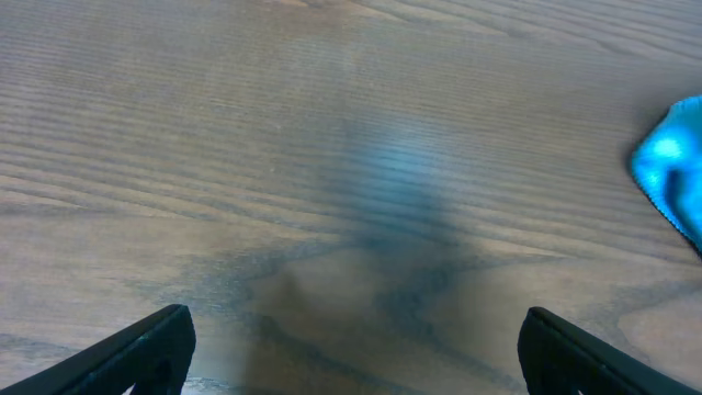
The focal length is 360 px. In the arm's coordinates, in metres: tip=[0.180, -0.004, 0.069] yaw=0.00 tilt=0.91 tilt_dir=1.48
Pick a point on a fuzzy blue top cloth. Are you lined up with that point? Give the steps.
Fuzzy blue top cloth: pixel (666, 158)
Going straight down, the gripper lands at: (330, 344)
Gap right in the image ≈ 0.208 m
Gap up in the image ≈ 0.110 m
Image right, in the arm's axes = (cos(yaw), sin(yaw)) = (cos(0.00), sin(0.00)) = (1.000, 0.000)
Image up, in the arm's axes = (-sin(yaw), cos(yaw)) = (0.000, 1.000)
Move = gap right × image right + gap up × image up = 0.208 × (1.000, 0.000) + 0.110 × (0.000, 1.000) = (0.208, 0.110) m
Goal = tip + move = (0.180, -0.004) + (0.208, 0.110) = (0.388, 0.106) m
Length of the move = √(0.208² + 0.110²) = 0.235 m
Lined up (within 0.02 m)? 0.235 ≥ 0.02, so no
